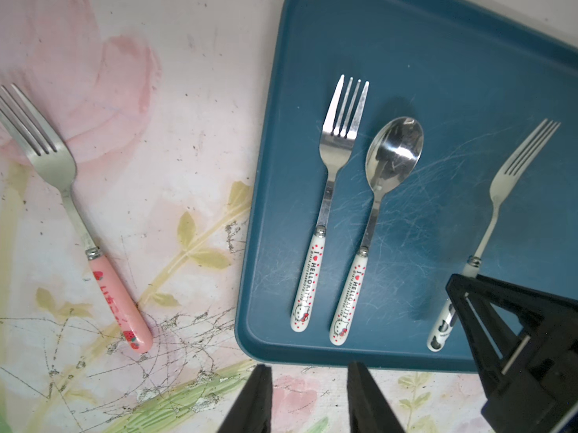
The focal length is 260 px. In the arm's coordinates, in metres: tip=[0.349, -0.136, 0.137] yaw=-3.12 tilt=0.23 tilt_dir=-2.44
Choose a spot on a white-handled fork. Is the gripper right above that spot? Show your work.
White-handled fork: at (325, 211)
Where the gripper would land: (284, 249)
Gap right in the image ~ 0.031 m
Gap up in the image ~ 0.029 m
Image right, in the arm's axes = (cos(yaw), sin(yaw)) = (cos(-3.12), sin(-3.12)) = (-1.000, -0.022)
Image up, in the arm's axes = (-sin(yaw), cos(yaw)) = (0.022, -1.000)
Move = gap right * image right + gap up * image up = 0.031 * (-1.000, -0.022) + 0.029 * (0.022, -1.000) = (-0.030, -0.030) m
Target = tip + move = (0.349, -0.136) + (-0.030, -0.030) = (0.319, -0.166) m
Length of the move = sqrt((-0.030)**2 + (-0.030)**2) = 0.042 m
Lined up (within 0.02 m)? 0.042 >= 0.02, so no
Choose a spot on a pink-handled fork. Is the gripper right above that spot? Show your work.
Pink-handled fork: at (65, 180)
Where the gripper would land: (284, 249)
Gap right in the image ~ -0.137 m
Gap up in the image ~ 0.054 m
Image right, in the arm's axes = (cos(yaw), sin(yaw)) = (cos(-3.12), sin(-3.12)) = (-1.000, -0.022)
Image up, in the arm's axes = (-sin(yaw), cos(yaw)) = (0.022, -1.000)
Move = gap right * image right + gap up * image up = -0.137 * (-1.000, -0.022) + 0.054 * (0.022, -1.000) = (0.138, -0.051) m
Target = tip + move = (0.349, -0.136) + (0.138, -0.051) = (0.487, -0.187) m
Length of the move = sqrt(0.138**2 + (-0.051)**2) = 0.147 m
Lined up (within 0.02 m)? 0.147 >= 0.02, so no
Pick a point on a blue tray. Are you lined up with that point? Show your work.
Blue tray: at (467, 81)
Where the gripper would land: (284, 249)
Gap right in the image ~ 0.130 m
Gap up in the image ~ 0.110 m
Image right, in the arm's axes = (cos(yaw), sin(yaw)) = (cos(-3.12), sin(-3.12)) = (-1.000, -0.022)
Image up, in the arm's axes = (-sin(yaw), cos(yaw)) = (0.022, -1.000)
Move = gap right * image right + gap up * image up = 0.130 * (-1.000, -0.022) + 0.110 * (0.022, -1.000) = (-0.128, -0.113) m
Target = tip + move = (0.349, -0.136) + (-0.128, -0.113) = (0.221, -0.249) m
Length of the move = sqrt((-0.128)**2 + (-0.113)**2) = 0.171 m
Lined up (within 0.02 m)? 0.171 >= 0.02, so no
